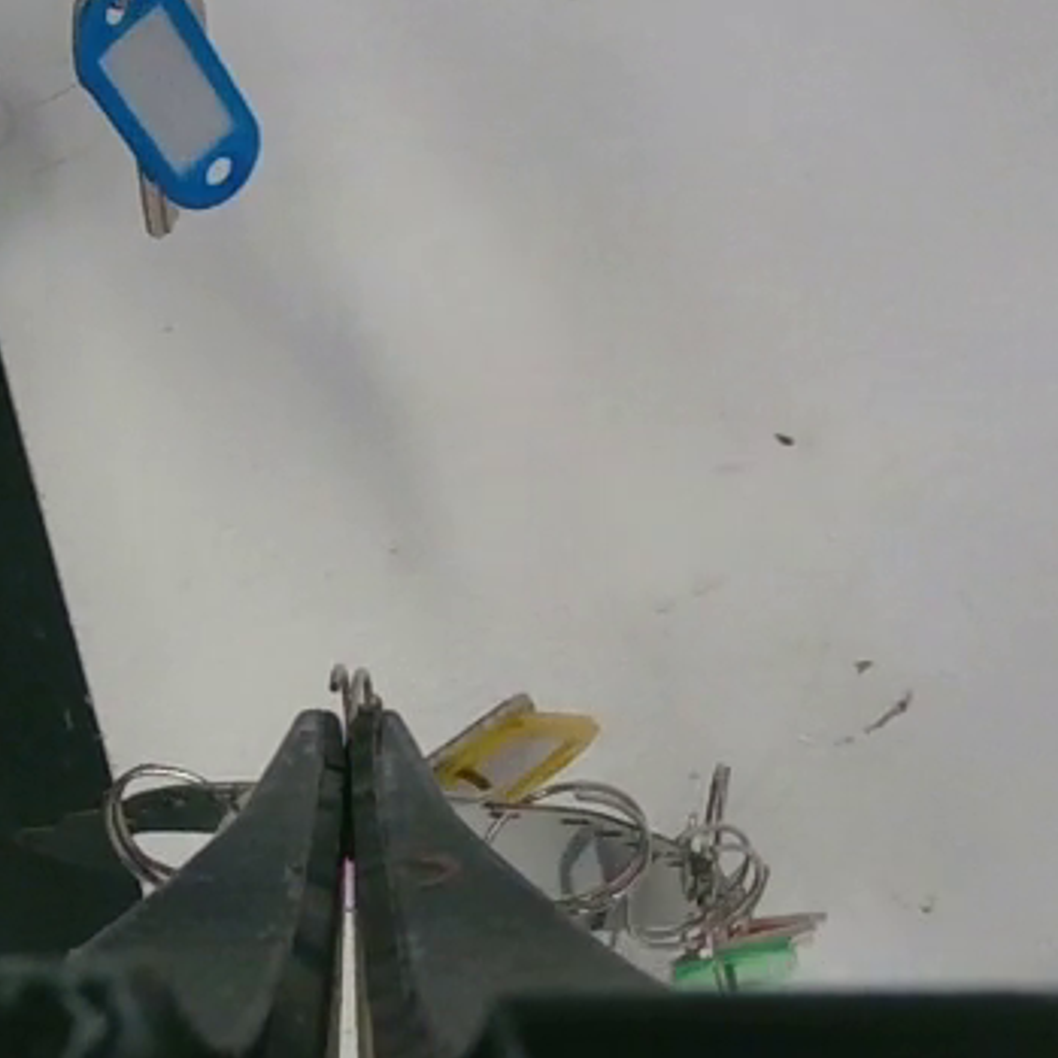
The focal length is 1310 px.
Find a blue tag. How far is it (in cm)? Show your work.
Location: (150, 71)
Edges: (112, 122), (215, 58)
Span in pixels = √((215 - 112)² + (122 - 58)²) = 121 px
Physical span ≈ 2.0 cm
Depth = focal length · physical span / span in pixels = 1310 · 2.0 / 121 = 21.7 cm
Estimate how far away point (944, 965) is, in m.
0.350
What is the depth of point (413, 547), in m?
0.444
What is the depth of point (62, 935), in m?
0.422
